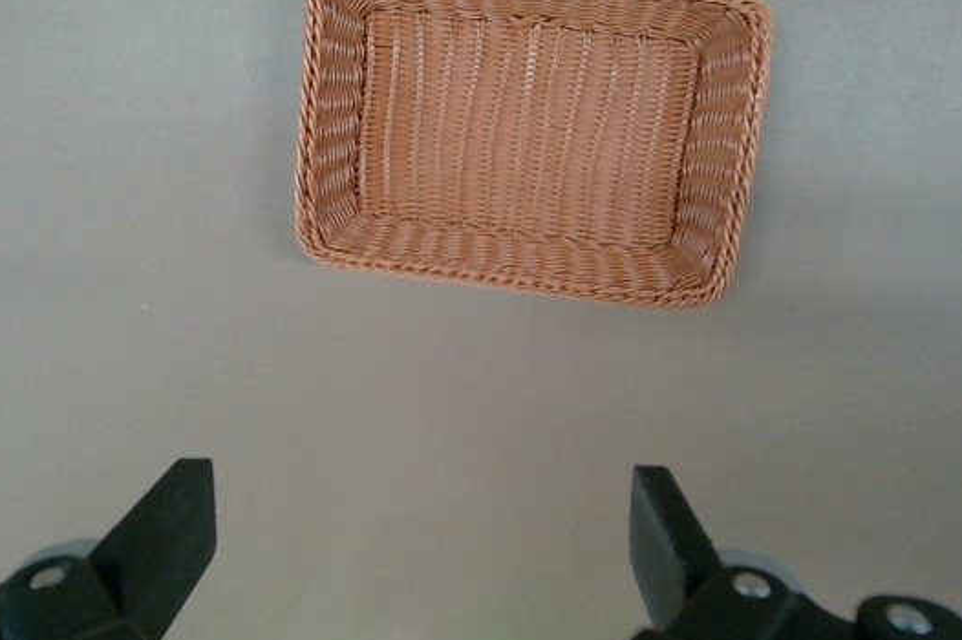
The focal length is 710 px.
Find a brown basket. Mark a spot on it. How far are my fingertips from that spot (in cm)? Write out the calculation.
Where the fingertips would meet: pixel (424, 504), depth ≈ 16.4 cm
Brown basket: pixel (522, 123), depth ≈ 59.4 cm
Ahead = object depth - fingertip depth = 59.4 - 16.4 = 43.0 cm
Right of the fingertips ≈ 5.5 cm
Down from the fingertips ≈ -15.7 cm
Total distance = sqrt(ahead^2 + right^2 + down^2) = sqrt(43.0^2 + 5.5^2 + (-15.7)^2) = 46.1 cm
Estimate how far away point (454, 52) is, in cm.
58.5
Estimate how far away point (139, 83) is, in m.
0.599
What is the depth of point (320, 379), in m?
0.641
